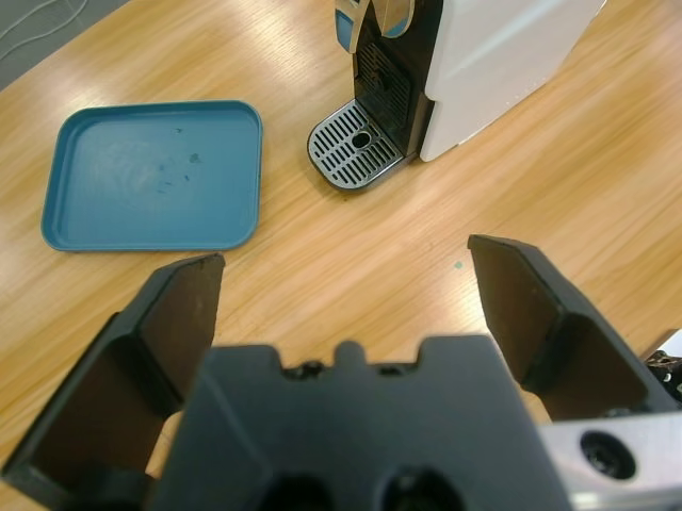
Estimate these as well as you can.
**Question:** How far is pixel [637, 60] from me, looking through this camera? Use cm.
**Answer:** Approximately 34.3 centimetres

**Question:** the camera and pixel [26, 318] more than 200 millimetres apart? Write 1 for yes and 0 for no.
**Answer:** 1

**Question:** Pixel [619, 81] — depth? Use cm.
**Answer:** Approximately 34.0 centimetres

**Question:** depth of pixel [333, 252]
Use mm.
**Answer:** Approximately 326 millimetres

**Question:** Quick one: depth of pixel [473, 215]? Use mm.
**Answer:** Approximately 324 millimetres

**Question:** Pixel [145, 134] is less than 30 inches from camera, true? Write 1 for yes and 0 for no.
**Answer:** 1

